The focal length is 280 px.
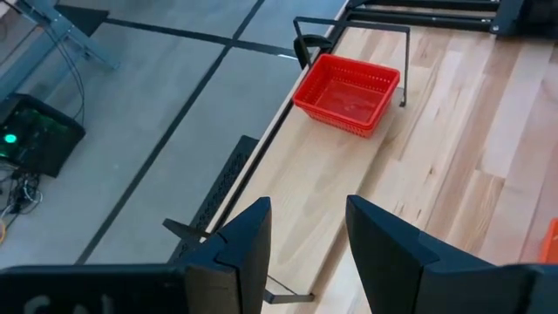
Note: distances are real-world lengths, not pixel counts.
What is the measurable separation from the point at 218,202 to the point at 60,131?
2139 millimetres

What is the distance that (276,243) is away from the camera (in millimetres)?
483

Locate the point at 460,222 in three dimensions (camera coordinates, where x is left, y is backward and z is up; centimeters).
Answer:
(-28.1, -44.0, -9.9)

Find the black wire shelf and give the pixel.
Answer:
(354,24)

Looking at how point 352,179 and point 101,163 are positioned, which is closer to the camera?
point 352,179

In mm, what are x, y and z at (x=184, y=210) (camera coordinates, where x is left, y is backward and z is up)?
(585, -1692, -304)

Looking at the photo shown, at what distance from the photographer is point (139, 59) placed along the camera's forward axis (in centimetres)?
261.3

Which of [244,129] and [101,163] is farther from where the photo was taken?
[101,163]

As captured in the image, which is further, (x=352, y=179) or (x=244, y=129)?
(x=244, y=129)

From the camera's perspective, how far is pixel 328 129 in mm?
543

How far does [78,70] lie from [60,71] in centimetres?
16.3

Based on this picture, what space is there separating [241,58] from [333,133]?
69.68 inches

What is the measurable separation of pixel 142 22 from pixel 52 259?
2342 mm

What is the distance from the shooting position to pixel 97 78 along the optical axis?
2742 mm

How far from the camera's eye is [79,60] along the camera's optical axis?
2853 mm

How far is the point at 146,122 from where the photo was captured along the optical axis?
2.180 meters

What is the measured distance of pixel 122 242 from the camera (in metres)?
1.759

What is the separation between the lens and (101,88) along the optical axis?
8.641ft
